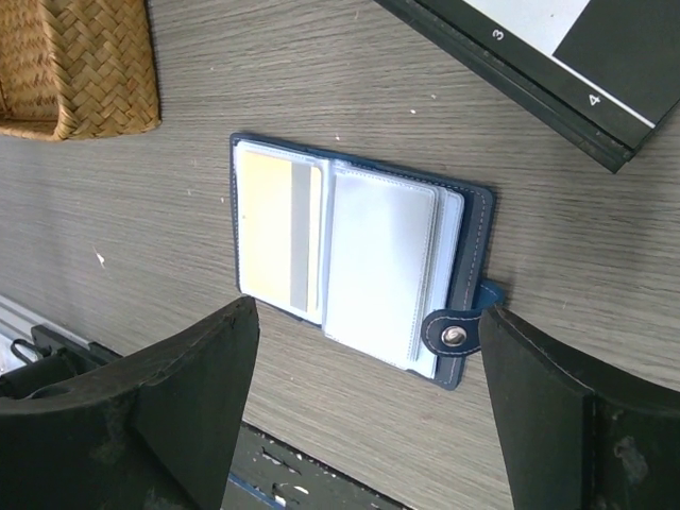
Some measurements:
[request] Would the spot at column 579, row 395 be farther from the viewpoint than the spot at column 249, row 141? True or false?
[reply] False
[request] Tell me the distance from the viewpoint to the spot at column 11, row 396. Answer in a sentence.
[reply] The spot at column 11, row 396 lies at roughly 46.0 cm from the camera.
[request] Between the spot at column 579, row 395 and the spot at column 261, row 268, what's the distance? Reply in plain English.
[reply] Straight-line distance, the spot at column 579, row 395 to the spot at column 261, row 268: 22.5 cm.
[request] Which has the larger depth value, the spot at column 236, row 136 or the spot at column 511, row 438? Answer in a sentence.
[reply] Of the spot at column 236, row 136 and the spot at column 511, row 438, the more distant from the viewpoint is the spot at column 236, row 136.
[request] The spot at column 261, row 268 — depth? Answer in a sentence.
[reply] The distance between the lens and the spot at column 261, row 268 is 28.1 cm.
[request] The spot at column 156, row 119 closer than 15 cm to the lens? True or false?
[reply] False
[request] What's the length of the vector from the spot at column 249, row 141 to the spot at column 156, row 119? Answer in a sentence.
[reply] Taking depth into account, the spot at column 249, row 141 and the spot at column 156, row 119 are 9.5 cm apart.
[request] Based on this photo, what's the distance between the spot at column 511, row 438 and the spot at column 11, row 396? Answer in a sentence.
[reply] The real-world distance between the spot at column 511, row 438 and the spot at column 11, row 396 is approximately 50.6 cm.
